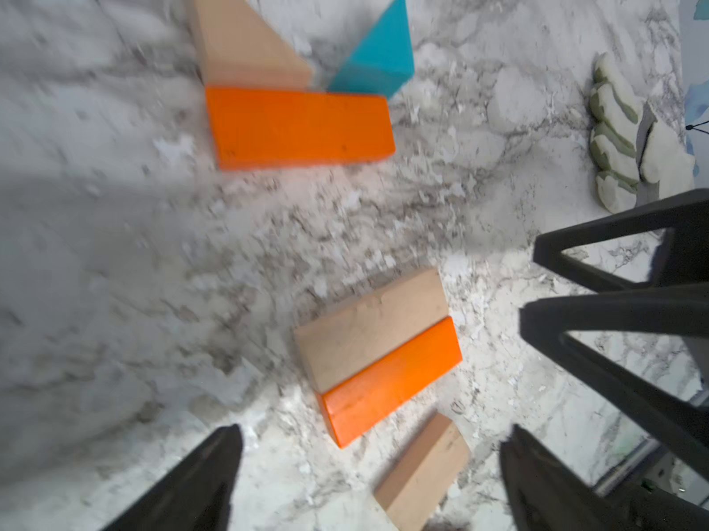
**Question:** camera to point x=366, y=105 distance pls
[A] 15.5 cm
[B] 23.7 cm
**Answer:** A

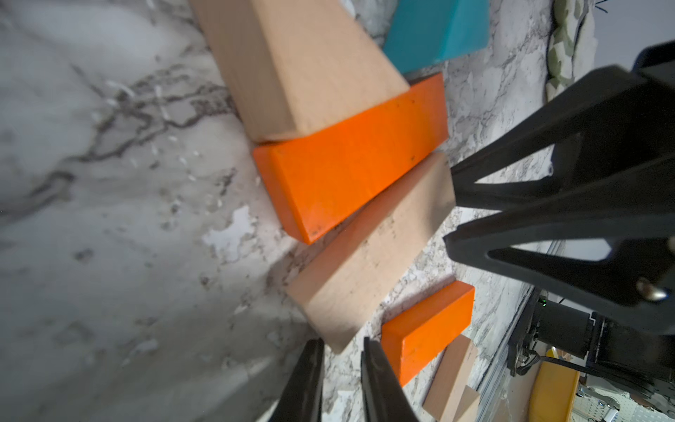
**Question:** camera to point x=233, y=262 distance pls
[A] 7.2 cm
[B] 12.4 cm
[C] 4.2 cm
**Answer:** A

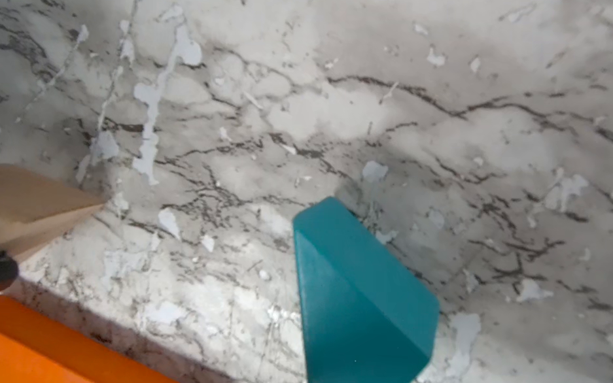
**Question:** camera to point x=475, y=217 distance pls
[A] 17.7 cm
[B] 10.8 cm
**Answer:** B

